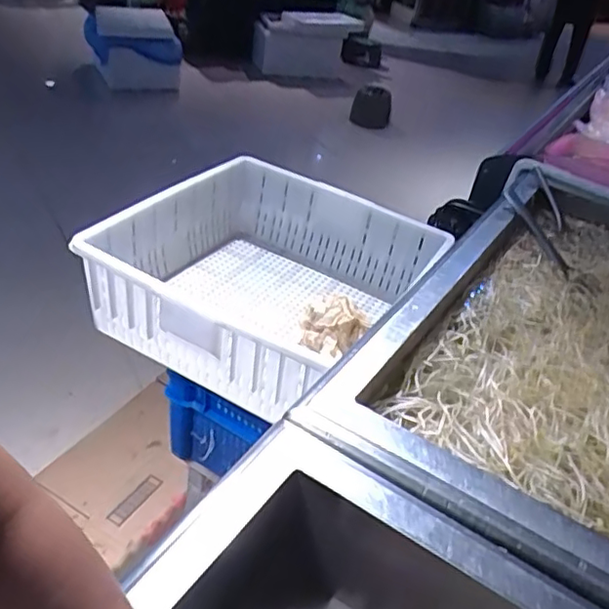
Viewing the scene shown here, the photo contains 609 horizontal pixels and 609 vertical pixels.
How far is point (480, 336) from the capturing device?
0.822 meters

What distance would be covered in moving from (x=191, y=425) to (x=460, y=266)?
57.0 cm

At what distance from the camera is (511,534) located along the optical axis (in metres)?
0.538

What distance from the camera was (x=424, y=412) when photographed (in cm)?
69.8

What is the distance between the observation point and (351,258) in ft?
3.962

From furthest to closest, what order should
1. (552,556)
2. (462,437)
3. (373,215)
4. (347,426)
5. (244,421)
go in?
1. (373,215)
2. (244,421)
3. (462,437)
4. (347,426)
5. (552,556)

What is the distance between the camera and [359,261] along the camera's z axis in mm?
1203

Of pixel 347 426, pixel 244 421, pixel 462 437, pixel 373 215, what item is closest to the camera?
pixel 347 426

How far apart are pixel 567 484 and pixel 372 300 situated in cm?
55.9

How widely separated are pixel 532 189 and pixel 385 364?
1.996 ft

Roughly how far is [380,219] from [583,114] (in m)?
1.144

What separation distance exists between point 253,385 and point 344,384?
0.228m

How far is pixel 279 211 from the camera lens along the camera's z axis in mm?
1237

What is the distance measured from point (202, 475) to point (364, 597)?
0.640 m

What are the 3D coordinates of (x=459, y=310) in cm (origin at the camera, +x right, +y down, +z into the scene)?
(22.5, 0.9, 87.5)

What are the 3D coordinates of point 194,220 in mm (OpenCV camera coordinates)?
(-215, -165, 1180)

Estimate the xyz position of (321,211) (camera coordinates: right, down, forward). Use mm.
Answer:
(34, -184, 1190)

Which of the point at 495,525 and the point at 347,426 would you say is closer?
the point at 495,525

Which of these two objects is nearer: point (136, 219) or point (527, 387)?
point (527, 387)

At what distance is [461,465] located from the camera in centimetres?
58.1

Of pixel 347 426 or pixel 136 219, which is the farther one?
pixel 136 219

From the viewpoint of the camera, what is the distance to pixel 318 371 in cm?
75.6

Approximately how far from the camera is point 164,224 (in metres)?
1.104
